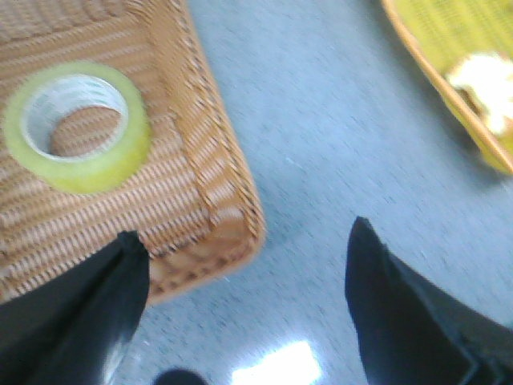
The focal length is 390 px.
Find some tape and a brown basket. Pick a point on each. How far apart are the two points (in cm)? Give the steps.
Tape: at (65, 88), depth ≈ 34.0 cm
Brown basket: at (191, 204), depth ≈ 36.0 cm
Offset across the image ≈ 14.5 cm
Depth offset = 36.0 - 34.0 = 2.0 cm
Total distance = √(offset across the image² + depth offset²) = √(14.5² + 2.0²) = 14.6 cm
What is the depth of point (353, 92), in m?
0.433
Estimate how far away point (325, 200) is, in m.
0.388
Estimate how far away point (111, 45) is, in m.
0.412
